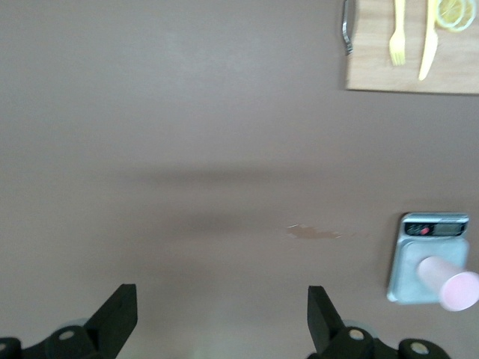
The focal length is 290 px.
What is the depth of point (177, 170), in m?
0.535
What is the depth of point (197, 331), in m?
0.624
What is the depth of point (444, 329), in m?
0.688
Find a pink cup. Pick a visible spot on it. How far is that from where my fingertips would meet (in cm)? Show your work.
Where the fingertips would meet: at (223, 292), depth ≈ 16.4 cm
Pink cup: at (456, 284), depth ≈ 51.2 cm
Forward = object depth − fingertip depth = 51.2 − 16.4 = 34.8 cm
Right of the fingertips ≈ 39.4 cm
Down from the fingertips ≈ 11.9 cm
Distance = √(forward² + right² + down²) = √(34.8² + 39.4² + 11.9²) = 53.9 cm
